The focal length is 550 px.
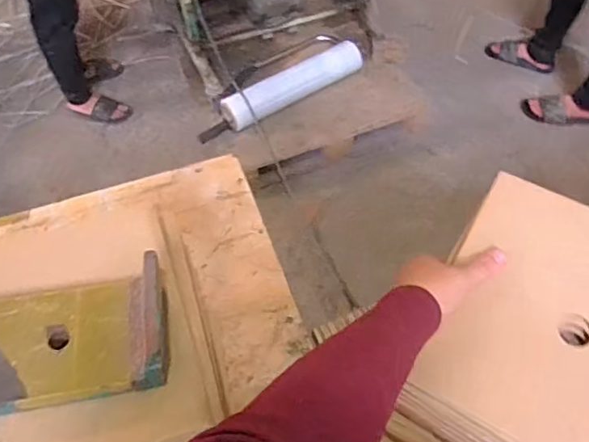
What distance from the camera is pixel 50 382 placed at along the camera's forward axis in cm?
46.9

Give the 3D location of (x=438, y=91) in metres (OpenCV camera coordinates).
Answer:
(0.514, -0.465, 1.908)

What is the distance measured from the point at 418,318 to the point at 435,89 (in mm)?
1602

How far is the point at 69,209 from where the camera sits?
0.843 metres

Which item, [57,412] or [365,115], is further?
[365,115]

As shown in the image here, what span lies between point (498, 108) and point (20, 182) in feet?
5.730

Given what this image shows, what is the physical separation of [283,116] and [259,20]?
0.455 m

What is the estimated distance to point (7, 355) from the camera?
48.0 cm

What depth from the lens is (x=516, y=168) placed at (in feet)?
6.084

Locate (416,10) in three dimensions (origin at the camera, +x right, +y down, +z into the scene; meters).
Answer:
(0.576, -0.997, 2.487)

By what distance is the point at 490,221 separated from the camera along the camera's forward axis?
21.64 inches

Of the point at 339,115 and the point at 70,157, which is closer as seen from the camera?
the point at 339,115

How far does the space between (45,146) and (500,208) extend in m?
1.914

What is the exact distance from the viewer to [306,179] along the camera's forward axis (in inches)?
70.59

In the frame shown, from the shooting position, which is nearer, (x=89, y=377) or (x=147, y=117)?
(x=89, y=377)

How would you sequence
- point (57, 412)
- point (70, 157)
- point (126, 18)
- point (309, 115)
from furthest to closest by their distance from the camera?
point (126, 18)
point (70, 157)
point (309, 115)
point (57, 412)

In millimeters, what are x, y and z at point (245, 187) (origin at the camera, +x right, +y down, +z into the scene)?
(-76, -54, 851)

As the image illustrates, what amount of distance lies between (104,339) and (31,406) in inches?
2.86

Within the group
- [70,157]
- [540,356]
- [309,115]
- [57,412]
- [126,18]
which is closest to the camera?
[57,412]

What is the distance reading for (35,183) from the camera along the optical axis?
6.553 feet

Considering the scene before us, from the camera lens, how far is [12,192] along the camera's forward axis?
6.507 ft

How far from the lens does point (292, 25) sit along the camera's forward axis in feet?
6.527

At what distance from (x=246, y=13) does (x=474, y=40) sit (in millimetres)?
1029
